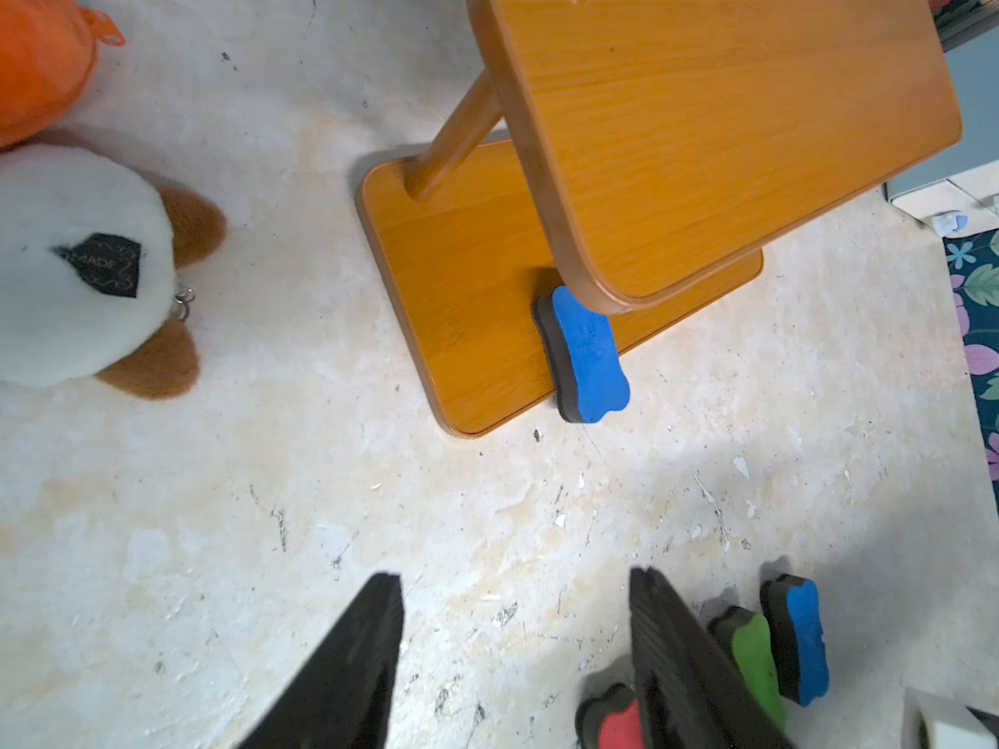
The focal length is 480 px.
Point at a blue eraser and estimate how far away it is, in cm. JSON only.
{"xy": [591, 389], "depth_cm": 25.4}
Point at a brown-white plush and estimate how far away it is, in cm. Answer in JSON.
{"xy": [28, 249], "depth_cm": 14.6}
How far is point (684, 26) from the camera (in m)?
0.150
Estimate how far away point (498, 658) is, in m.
0.239
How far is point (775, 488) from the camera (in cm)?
37.1
